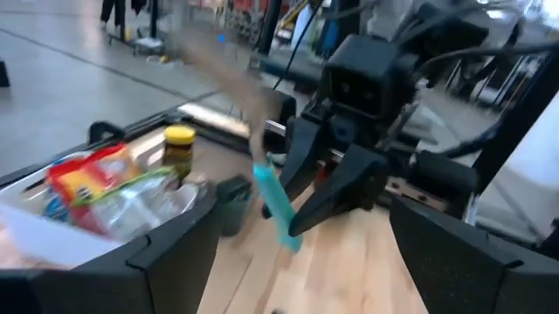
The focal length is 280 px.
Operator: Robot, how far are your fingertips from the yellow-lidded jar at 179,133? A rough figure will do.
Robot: 41 centimeters
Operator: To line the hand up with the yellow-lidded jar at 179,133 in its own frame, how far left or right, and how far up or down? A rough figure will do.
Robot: left 18 centimeters, down 7 centimeters
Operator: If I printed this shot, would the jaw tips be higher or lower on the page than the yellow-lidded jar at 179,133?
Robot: lower
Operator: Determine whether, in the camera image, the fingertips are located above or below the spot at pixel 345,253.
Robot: above
